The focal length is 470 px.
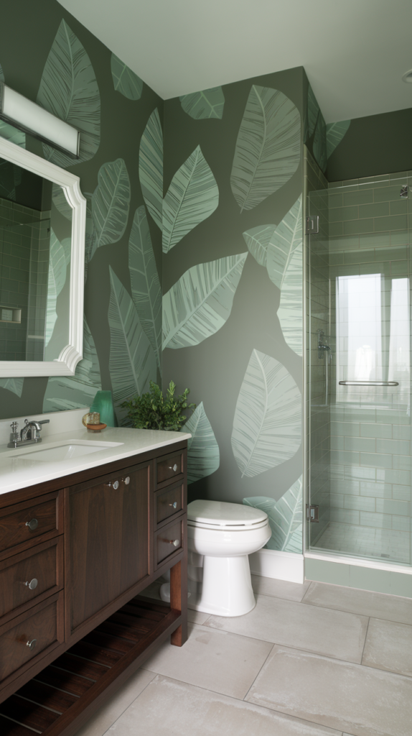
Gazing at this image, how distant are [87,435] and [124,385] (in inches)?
25.2

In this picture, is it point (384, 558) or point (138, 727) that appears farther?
point (384, 558)

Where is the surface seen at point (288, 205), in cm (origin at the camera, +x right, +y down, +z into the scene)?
(47, -93, 270)

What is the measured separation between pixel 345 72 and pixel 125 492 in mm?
2677

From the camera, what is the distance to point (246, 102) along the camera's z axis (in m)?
2.82

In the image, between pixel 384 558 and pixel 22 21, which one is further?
pixel 384 558

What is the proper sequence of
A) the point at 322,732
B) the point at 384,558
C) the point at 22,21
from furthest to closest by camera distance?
the point at 384,558 > the point at 22,21 > the point at 322,732

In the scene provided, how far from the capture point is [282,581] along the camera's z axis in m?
2.66

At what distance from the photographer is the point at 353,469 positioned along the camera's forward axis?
2.82 meters

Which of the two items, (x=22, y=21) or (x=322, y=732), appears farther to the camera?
(x=22, y=21)

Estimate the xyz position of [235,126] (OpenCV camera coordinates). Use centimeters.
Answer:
(18, -145, 285)

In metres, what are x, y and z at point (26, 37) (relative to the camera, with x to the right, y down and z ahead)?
(-0.74, -1.36, 1.95)

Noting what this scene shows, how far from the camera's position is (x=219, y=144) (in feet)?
9.52

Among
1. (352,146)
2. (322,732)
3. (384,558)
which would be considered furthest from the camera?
(352,146)

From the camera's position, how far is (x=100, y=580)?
1.50m

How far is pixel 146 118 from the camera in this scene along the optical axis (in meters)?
2.88

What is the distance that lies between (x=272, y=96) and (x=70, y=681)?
2.97 meters

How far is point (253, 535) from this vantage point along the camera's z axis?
7.32 feet

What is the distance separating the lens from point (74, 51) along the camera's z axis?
224 centimetres

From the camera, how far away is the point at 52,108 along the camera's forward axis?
2.09m

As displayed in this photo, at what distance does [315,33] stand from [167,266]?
147 centimetres

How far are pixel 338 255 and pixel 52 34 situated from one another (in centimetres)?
183

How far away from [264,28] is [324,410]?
205cm
